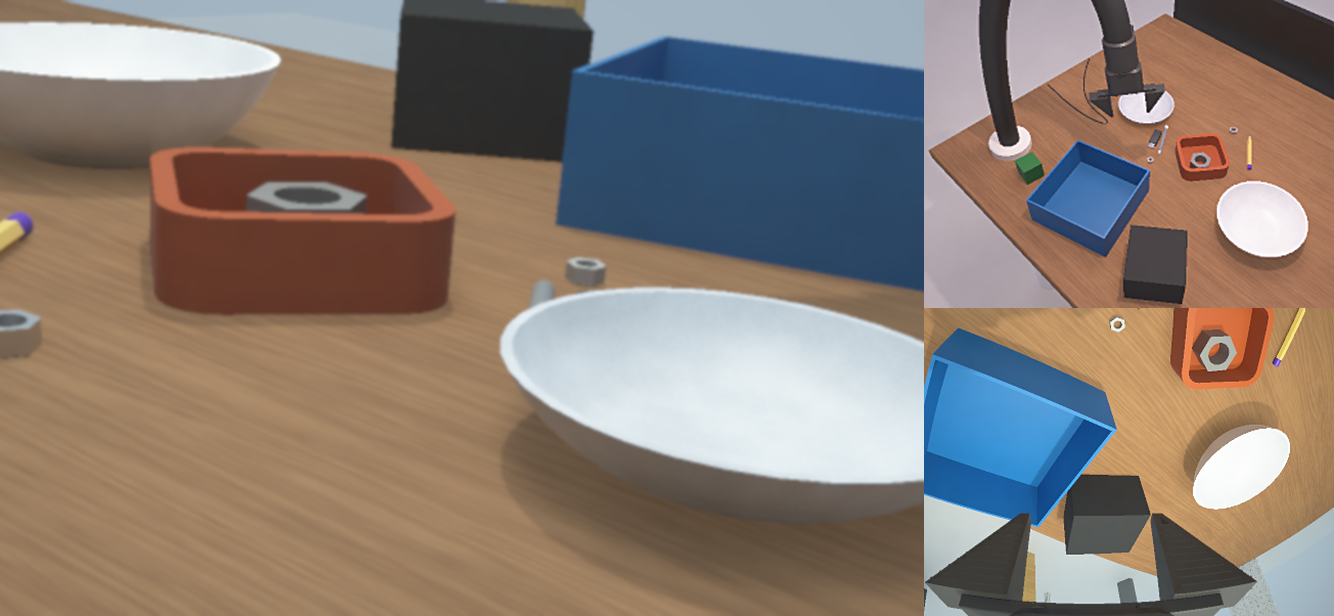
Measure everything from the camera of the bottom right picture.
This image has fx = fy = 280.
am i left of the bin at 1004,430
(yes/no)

no

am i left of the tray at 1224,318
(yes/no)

yes

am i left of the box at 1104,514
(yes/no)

yes

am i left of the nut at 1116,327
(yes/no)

yes

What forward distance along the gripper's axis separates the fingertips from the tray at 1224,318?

186mm

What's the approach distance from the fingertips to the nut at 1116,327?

175mm

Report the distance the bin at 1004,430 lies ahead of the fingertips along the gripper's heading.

174mm

